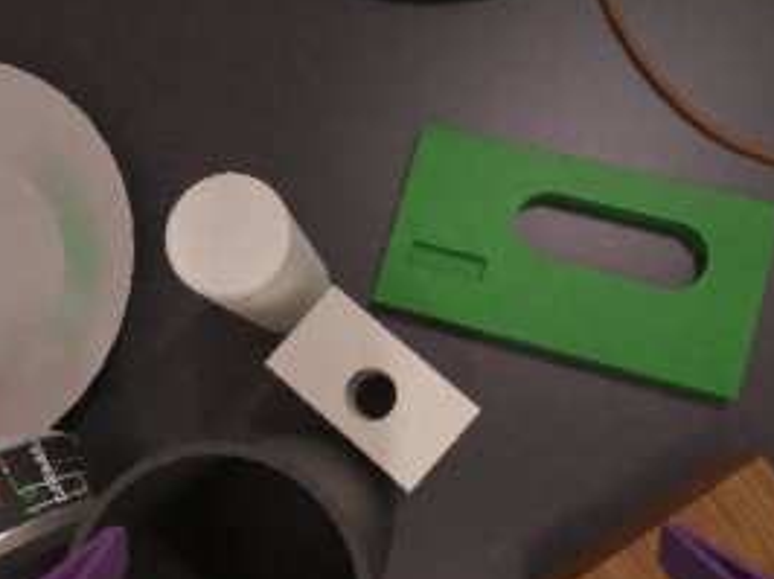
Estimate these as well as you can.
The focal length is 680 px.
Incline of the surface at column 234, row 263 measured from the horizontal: 0 degrees
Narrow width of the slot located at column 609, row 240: 3cm
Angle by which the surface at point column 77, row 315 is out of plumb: 64 degrees
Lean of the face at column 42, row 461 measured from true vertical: 19 degrees
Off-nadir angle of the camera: 11 degrees
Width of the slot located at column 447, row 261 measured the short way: 1cm
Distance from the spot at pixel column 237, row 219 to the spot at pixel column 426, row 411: 9cm
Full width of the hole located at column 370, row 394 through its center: 2cm
